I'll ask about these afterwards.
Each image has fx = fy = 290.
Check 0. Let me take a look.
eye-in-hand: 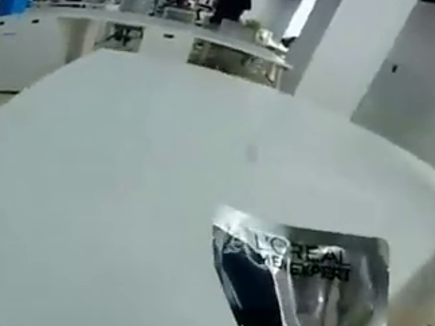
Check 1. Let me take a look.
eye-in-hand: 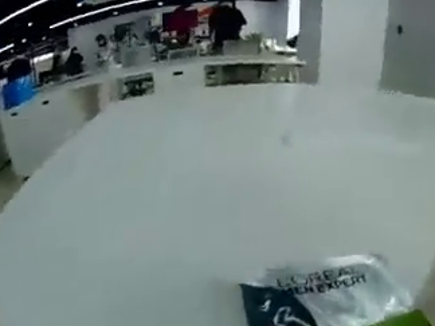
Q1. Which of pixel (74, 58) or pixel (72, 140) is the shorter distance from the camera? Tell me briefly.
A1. Going with pixel (72, 140).

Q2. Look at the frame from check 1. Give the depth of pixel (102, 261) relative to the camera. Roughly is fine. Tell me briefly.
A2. Roughly 220 millimeters.

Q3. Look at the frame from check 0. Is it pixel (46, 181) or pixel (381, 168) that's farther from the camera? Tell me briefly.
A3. That's pixel (381, 168).

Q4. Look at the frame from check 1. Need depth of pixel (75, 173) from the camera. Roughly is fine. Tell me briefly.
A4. Depth: 405 millimeters.

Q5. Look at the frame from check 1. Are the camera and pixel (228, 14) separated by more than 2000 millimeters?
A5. yes

